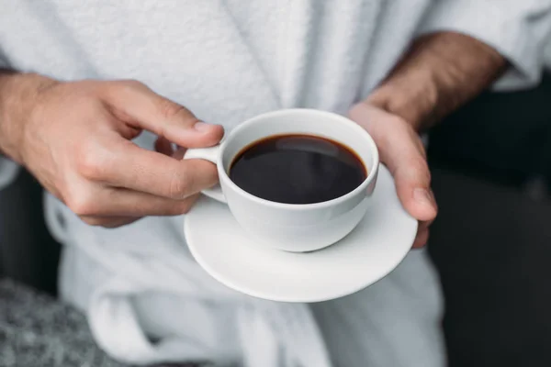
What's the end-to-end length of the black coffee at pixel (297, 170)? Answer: about 8.8cm
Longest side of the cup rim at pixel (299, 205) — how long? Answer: about 9.7cm
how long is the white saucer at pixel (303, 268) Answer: about 13.4cm
